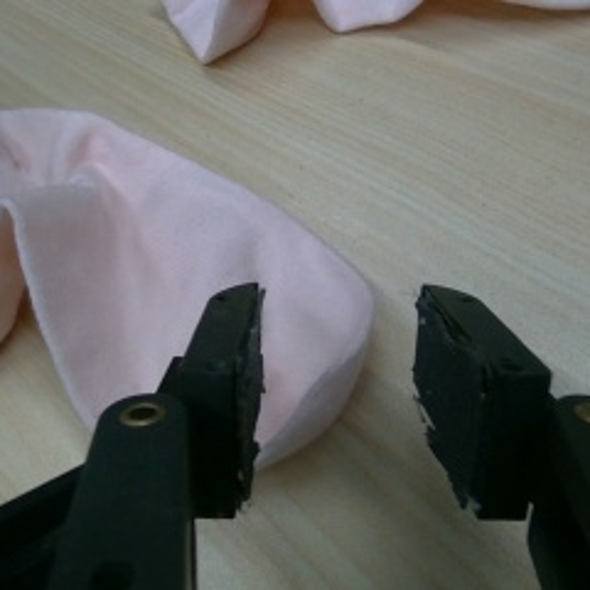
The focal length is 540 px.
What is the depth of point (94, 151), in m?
0.178
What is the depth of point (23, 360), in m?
0.154
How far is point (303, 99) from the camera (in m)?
0.176
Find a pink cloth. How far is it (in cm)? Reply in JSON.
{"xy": [87, 220], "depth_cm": 15.5}
